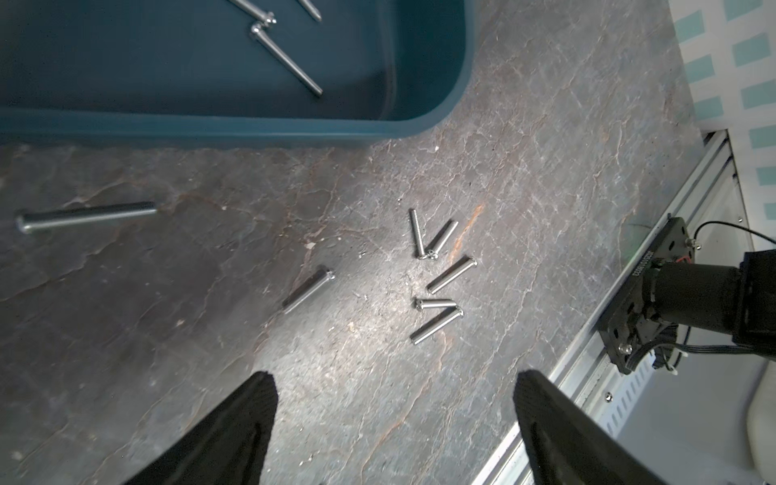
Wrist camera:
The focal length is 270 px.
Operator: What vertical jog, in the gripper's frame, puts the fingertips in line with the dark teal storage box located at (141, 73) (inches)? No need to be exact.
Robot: In the gripper's frame, the dark teal storage box sits relative to its pointing line, up or down, at 4 inches up.
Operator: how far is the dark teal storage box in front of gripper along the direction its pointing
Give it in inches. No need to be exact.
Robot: The forward distance from the fingertips along the tool axis to the dark teal storage box is 3 inches.
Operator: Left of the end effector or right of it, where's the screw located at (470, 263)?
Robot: With respect to the fingers, the screw located at (470, 263) is located on the right.
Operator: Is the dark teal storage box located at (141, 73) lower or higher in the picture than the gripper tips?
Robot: In the picture, the dark teal storage box located at (141, 73) appears higher than the gripper tips.
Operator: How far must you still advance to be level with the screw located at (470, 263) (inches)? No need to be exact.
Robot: The forward distance from the fingertips along the tool axis to the screw located at (470, 263) is 4 inches.
